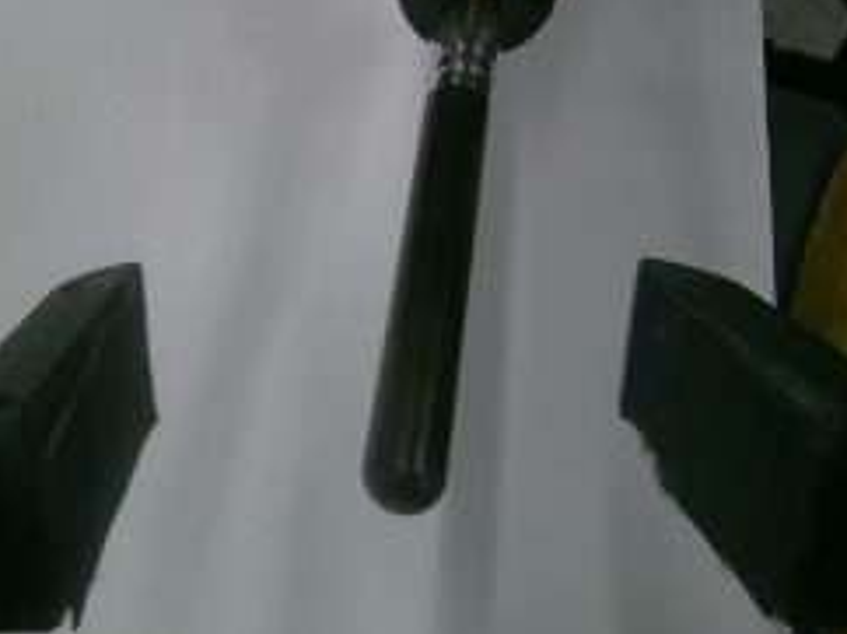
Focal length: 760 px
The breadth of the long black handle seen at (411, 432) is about 0.010 m.
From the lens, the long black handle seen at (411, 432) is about 0.103 m away.
